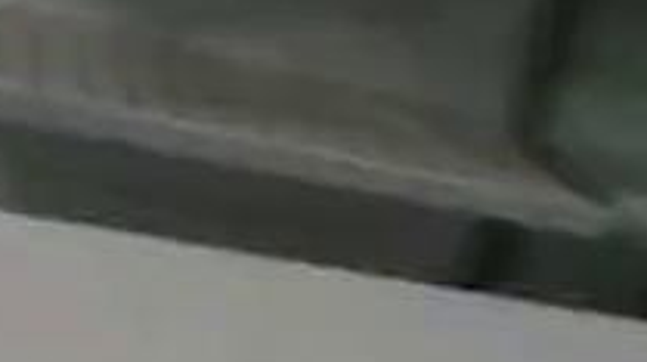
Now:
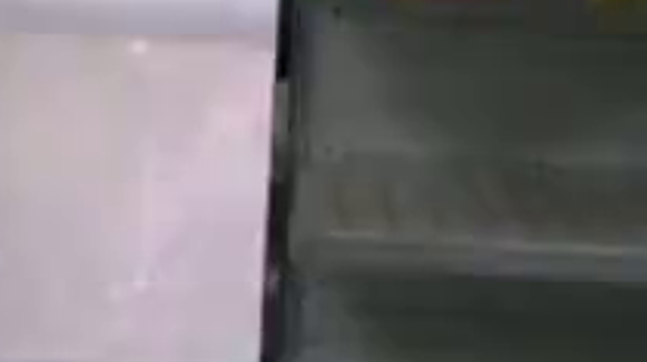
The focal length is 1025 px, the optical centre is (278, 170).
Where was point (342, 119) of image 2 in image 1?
out of view
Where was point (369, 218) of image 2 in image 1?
[8, 69]
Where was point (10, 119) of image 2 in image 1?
out of view
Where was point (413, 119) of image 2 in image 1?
out of view
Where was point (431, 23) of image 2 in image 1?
out of view
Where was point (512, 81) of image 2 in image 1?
out of view
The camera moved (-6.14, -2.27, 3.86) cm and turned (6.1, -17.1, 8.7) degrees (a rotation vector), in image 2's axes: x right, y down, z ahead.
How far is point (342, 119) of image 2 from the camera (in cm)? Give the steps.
In image 1: out of view, so can't triangulate
Depth by eye ≈ 149.5 cm
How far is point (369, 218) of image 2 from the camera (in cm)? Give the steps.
In image 1: (8, 69)
Lens distortion: small
With the camera's turn undone = (8, 69) rotated by (-6.1, 17.1, -8.7) degrees = (316, 198)
Shift in x = 316 - 369 = -53 px
Pixels from centre = 316 - 278 = 38 px
Depth = (focal length · move right - pixels from centre · move ahead) / shift = (1025 · (-6.14) - 38 · 3.86) / (-53) = (-6293.5 - 146.68) / (-53) = -6440.18 / (-53) = 121.5 cm
